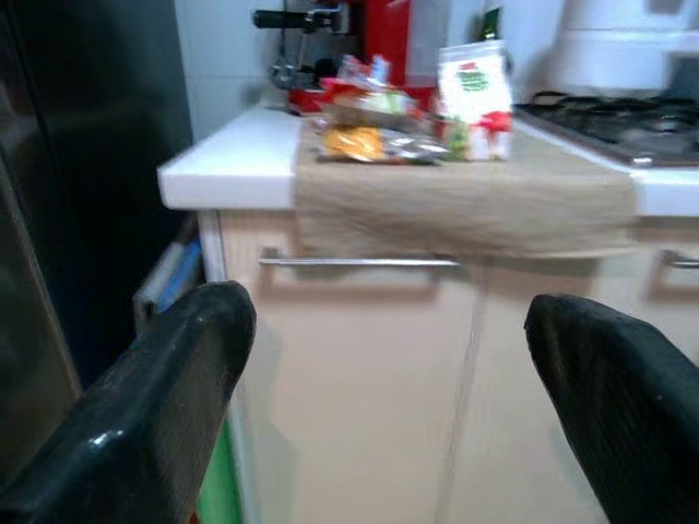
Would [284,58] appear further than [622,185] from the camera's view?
Yes

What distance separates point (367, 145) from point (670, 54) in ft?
1.796

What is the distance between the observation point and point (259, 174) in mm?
425

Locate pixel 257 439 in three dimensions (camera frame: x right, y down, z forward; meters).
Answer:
(-0.131, 0.247, 0.607)

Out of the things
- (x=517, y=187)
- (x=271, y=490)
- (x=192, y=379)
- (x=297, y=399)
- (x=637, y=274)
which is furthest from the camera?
(x=271, y=490)

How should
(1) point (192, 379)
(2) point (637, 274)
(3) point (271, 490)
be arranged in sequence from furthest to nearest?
1. (3) point (271, 490)
2. (2) point (637, 274)
3. (1) point (192, 379)

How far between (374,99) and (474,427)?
1.476 ft

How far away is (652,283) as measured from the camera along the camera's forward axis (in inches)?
19.47

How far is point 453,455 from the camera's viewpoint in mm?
636

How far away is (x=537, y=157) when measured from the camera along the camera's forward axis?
1.616ft

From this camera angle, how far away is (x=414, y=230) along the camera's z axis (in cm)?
43.8

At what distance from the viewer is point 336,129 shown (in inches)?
18.14

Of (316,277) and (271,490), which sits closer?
(316,277)

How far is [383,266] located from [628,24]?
21.55 inches

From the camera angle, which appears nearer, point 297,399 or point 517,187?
point 517,187

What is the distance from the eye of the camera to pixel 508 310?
1.678 ft

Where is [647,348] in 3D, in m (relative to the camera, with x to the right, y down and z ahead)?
(0.046, 0.014, 0.067)

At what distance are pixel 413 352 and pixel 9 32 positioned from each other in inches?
20.54

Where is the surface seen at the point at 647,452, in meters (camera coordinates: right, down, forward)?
(0.042, 0.027, 0.062)

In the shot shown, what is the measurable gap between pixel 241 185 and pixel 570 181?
318 millimetres

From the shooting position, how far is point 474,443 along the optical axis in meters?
0.622

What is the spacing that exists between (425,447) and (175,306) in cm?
61.8

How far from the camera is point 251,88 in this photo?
2.994 ft
